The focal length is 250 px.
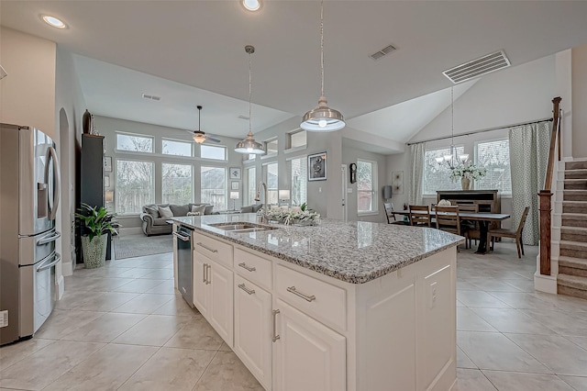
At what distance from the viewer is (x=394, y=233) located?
5.89ft

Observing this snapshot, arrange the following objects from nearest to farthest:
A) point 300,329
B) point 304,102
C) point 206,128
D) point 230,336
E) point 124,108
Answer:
point 300,329
point 230,336
point 304,102
point 124,108
point 206,128

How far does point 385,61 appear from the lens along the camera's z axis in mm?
3162

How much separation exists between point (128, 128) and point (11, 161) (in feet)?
21.0

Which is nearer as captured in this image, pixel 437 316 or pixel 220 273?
pixel 437 316

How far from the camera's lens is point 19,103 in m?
2.54

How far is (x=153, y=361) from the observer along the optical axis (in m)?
1.78

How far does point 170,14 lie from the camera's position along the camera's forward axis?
232cm

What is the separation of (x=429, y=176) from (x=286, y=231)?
7229 millimetres

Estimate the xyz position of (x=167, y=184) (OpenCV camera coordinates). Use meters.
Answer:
(-4.19, -0.38, 8.21)

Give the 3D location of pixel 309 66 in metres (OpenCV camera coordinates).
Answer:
(0.22, -1.73, 3.32)

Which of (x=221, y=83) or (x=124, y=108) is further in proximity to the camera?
(x=124, y=108)

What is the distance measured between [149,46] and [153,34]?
0.26m

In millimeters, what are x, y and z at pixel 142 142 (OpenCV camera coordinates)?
(-4744, -1658, 7773)

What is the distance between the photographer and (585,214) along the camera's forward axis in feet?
10.9

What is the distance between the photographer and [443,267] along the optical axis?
1.46 metres

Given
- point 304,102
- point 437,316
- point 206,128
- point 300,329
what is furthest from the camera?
point 206,128

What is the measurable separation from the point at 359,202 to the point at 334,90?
457 cm

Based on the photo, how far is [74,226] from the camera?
4156mm

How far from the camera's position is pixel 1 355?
182cm

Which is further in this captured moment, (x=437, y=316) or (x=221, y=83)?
(x=221, y=83)

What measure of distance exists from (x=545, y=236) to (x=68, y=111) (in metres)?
6.60

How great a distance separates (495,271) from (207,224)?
421 cm
